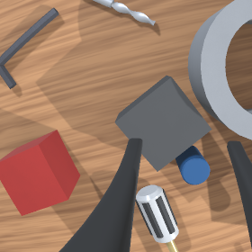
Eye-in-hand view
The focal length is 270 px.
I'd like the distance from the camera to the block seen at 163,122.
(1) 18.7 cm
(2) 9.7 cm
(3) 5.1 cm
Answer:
1
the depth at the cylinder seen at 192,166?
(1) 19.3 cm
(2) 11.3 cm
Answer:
1
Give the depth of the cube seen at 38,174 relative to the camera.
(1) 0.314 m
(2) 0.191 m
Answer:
2
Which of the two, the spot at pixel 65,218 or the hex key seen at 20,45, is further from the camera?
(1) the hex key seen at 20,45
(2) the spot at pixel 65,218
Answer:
2
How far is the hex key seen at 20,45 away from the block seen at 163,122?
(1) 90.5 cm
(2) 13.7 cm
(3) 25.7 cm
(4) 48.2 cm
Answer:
2
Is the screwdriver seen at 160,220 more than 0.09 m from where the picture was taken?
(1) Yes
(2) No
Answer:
1
